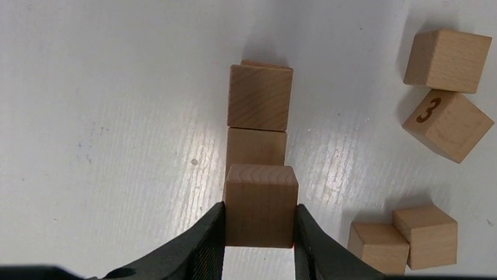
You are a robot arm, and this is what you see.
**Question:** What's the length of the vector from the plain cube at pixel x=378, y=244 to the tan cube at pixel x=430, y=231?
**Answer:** Around 32 mm.

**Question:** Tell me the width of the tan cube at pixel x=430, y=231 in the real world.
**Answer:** Something like 31 mm.

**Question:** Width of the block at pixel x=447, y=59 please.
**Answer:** I'd estimate 38 mm.

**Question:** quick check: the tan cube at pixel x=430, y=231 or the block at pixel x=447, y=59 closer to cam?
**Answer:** The block is the nearer one.

